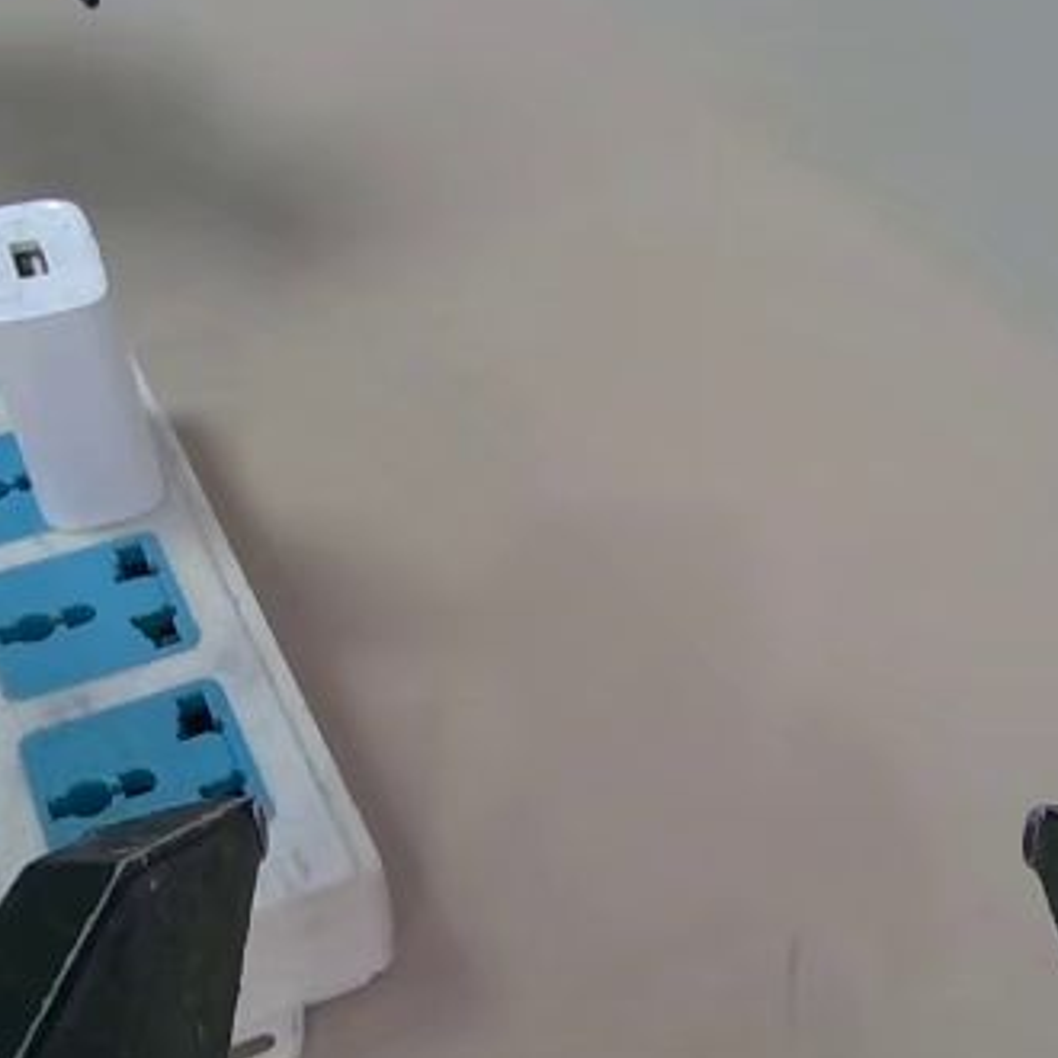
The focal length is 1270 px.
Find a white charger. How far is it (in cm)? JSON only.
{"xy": [30, 267], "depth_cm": 23.2}
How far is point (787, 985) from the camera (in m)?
0.226
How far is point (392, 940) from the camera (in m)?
0.230
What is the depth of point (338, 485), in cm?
31.3
